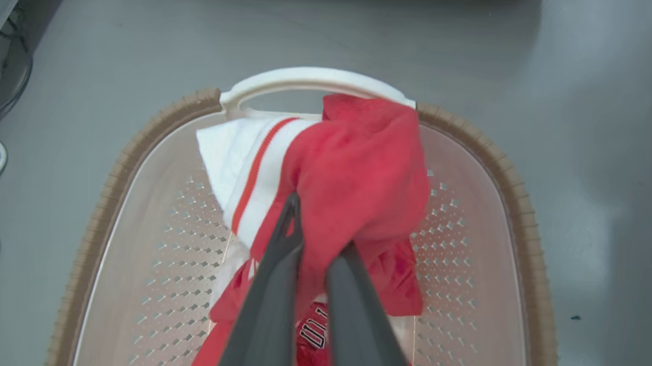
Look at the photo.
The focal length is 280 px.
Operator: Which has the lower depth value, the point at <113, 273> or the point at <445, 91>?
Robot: The point at <113, 273>.
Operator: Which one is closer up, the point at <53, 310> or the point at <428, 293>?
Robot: The point at <428, 293>.
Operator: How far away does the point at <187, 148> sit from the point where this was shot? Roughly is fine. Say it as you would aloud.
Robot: Eighteen centimetres.
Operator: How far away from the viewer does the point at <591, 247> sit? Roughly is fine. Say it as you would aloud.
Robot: Twenty-seven centimetres.
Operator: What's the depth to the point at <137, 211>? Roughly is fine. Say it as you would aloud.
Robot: Seventeen centimetres.
